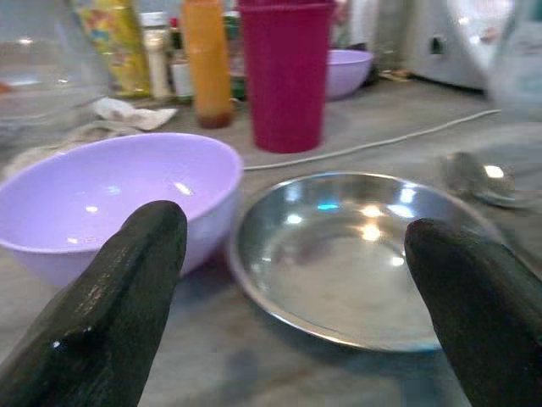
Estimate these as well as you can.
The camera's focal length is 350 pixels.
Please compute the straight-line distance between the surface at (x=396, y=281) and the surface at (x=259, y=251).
88 millimetres
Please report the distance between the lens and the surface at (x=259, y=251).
223 millimetres
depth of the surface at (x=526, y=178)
323 millimetres
